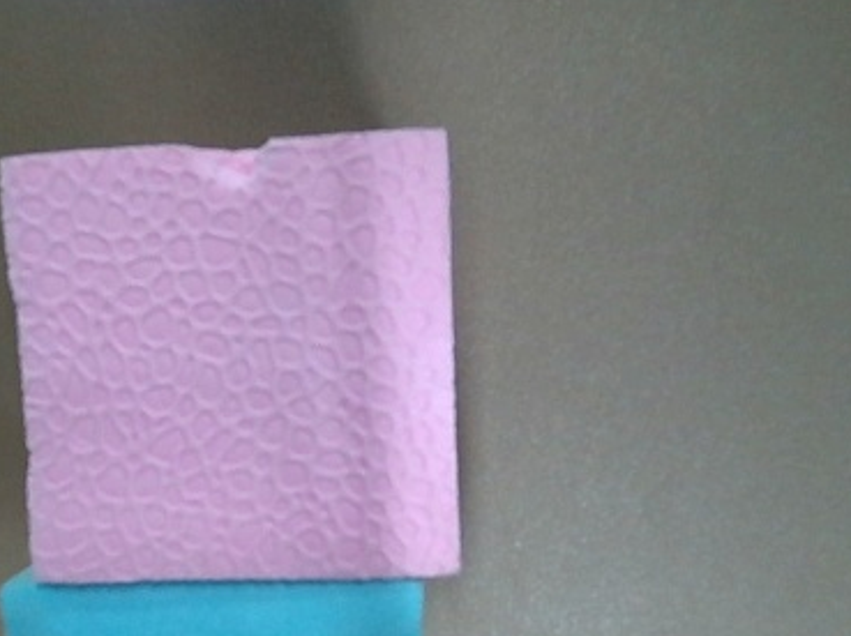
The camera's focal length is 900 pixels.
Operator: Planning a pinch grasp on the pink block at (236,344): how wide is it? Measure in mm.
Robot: 57
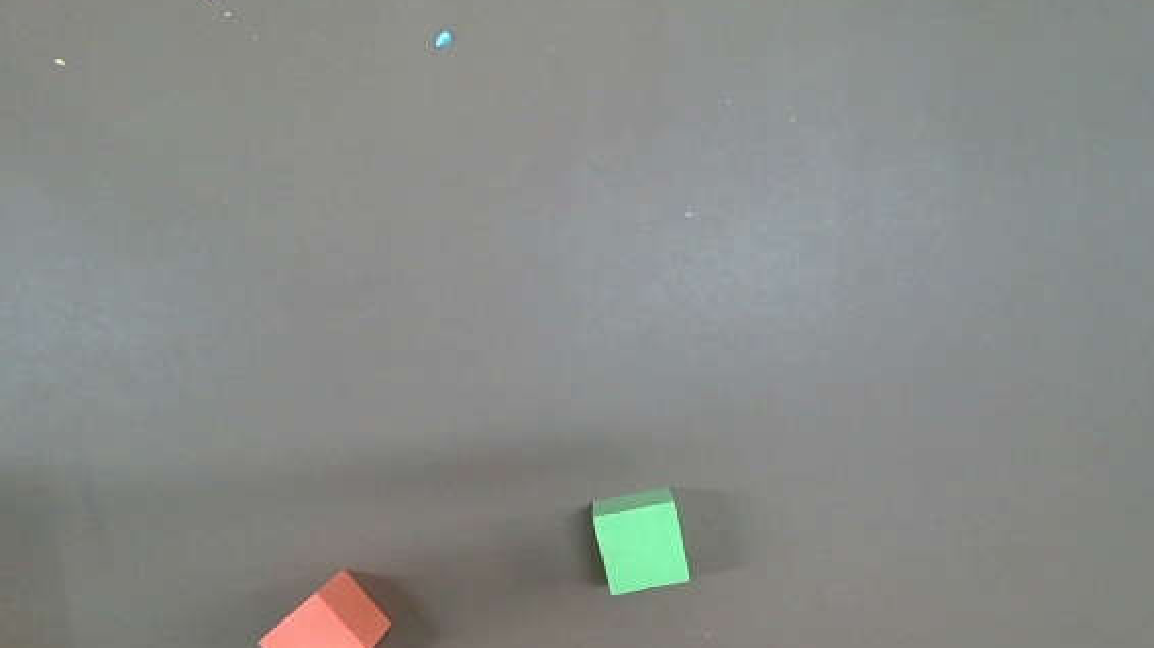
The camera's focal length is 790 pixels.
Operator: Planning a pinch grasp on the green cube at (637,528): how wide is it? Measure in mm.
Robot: 58
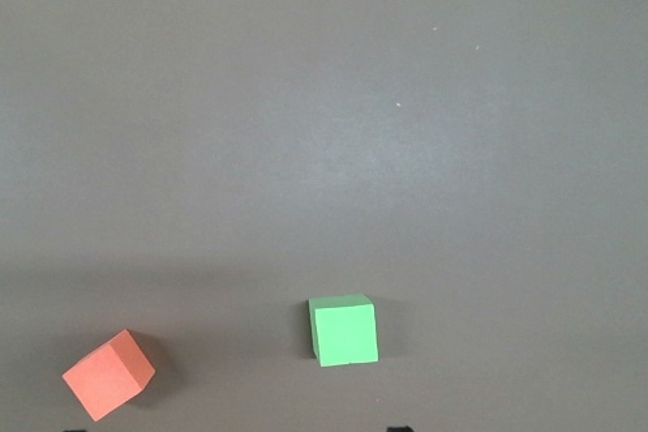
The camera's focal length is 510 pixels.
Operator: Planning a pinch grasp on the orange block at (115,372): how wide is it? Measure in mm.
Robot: 78
